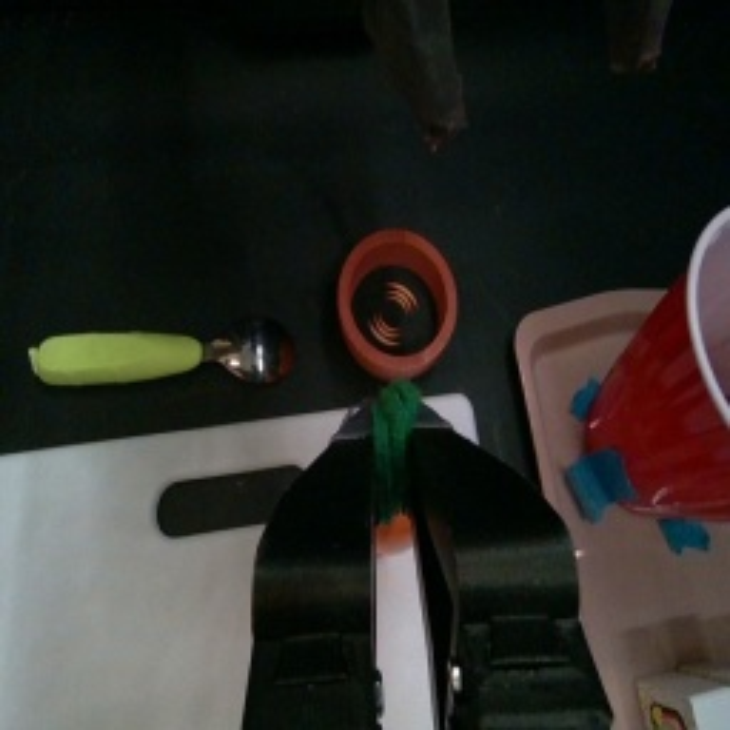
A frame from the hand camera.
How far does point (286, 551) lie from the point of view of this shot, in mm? 73 mm
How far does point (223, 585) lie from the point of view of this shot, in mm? 226 mm
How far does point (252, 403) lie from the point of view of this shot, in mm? 256 mm
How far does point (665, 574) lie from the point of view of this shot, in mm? 244 mm
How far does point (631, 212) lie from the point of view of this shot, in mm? 317 mm
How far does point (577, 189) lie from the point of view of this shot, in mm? 319 mm
